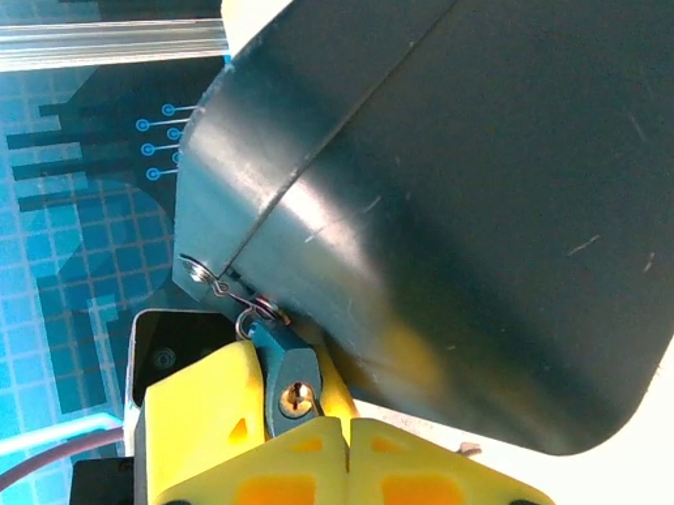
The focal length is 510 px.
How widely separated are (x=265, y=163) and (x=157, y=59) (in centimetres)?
77.2

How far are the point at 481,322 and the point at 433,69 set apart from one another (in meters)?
0.04

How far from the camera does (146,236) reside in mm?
696

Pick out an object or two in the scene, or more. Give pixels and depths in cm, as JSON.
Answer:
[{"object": "padlock", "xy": [277, 358], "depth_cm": 11.2}]

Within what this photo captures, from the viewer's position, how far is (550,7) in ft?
0.24

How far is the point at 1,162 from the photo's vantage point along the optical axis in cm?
65.9

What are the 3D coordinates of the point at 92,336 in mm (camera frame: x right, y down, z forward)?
(-313, 107, 652)

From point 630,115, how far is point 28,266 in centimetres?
71.9

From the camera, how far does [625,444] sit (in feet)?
0.63

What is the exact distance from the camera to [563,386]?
0.234ft

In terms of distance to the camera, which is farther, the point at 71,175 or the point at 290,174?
the point at 71,175

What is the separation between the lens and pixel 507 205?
2.70 inches

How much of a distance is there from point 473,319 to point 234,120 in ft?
0.13

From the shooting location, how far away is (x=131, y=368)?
0.636 ft

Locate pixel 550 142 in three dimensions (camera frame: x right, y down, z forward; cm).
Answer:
(3.0, -1.5, 7.1)

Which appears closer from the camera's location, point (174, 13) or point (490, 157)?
point (490, 157)

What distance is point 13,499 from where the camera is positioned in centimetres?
59.4

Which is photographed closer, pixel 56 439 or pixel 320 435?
pixel 320 435
